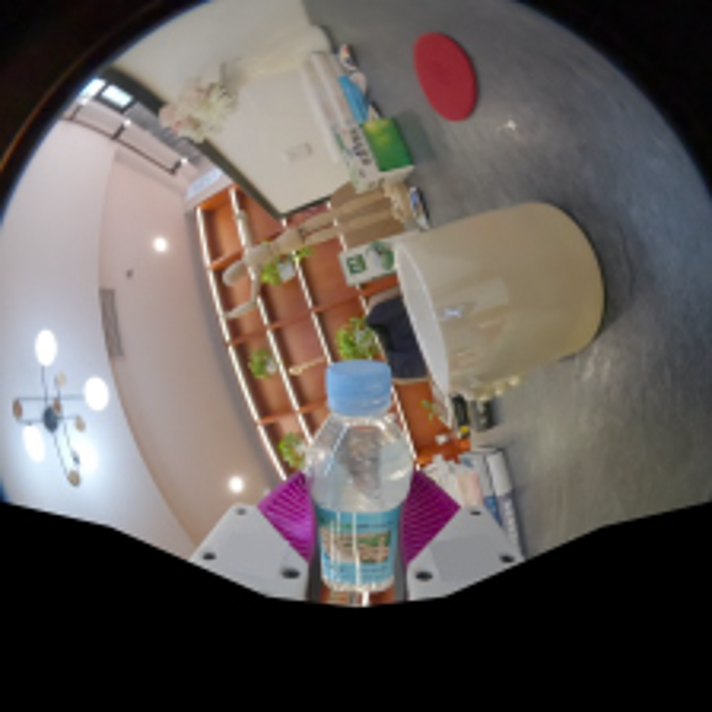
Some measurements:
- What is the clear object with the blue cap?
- A plastic water bottle
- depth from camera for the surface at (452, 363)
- Roughly 4.0 inches from the viewpoint.
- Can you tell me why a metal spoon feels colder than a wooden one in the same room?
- Metal conducts heat away from your hand faster than wood does.
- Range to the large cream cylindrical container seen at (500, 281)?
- Estimated at 3.6 inches.
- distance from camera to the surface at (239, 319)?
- It's roughly 100.2 inches from the lens.
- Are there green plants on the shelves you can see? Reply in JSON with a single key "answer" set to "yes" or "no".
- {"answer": "yes"}
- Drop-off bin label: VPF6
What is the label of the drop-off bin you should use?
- VPF6
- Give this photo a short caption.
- Gripper holding an item near shelves
